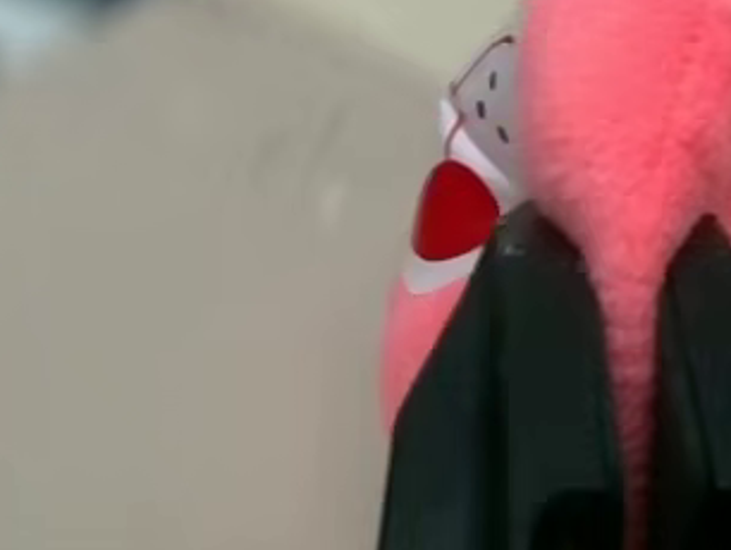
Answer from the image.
### Measure the toy at x=646, y=123 to pixel x=306, y=13, straight line.
A) 150 millimetres
B) 291 millimetres
B

### When you look at this photo, can you tell me which of the two, pixel x=710, y=53 or pixel x=306, y=13, is positioned farther away from the camera that took it?
A) pixel x=710, y=53
B) pixel x=306, y=13
B

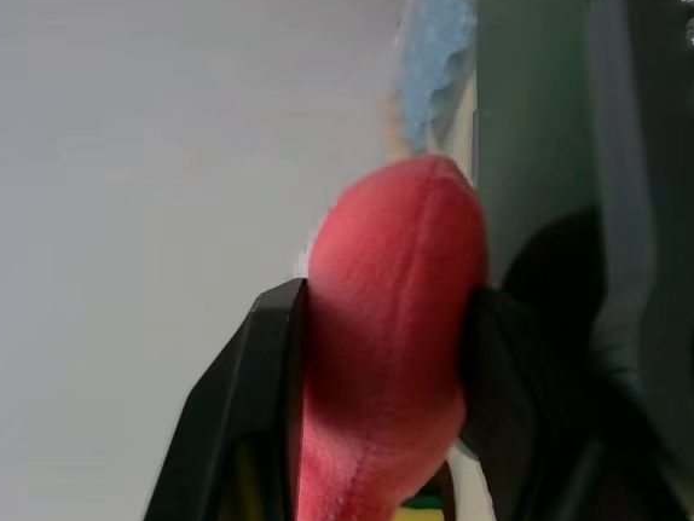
### Measure pixel x=672, y=278 to the toy at x=391, y=337, straight line.
A) 44 millimetres
B) 22 millimetres
C) 11 millimetres
D) 87 millimetres
A

### When you look at this photo, can you tell me which of the two, pixel x=672, y=278 or pixel x=434, y=127, is positioned farther away from the camera that took it?
A) pixel x=672, y=278
B) pixel x=434, y=127
B

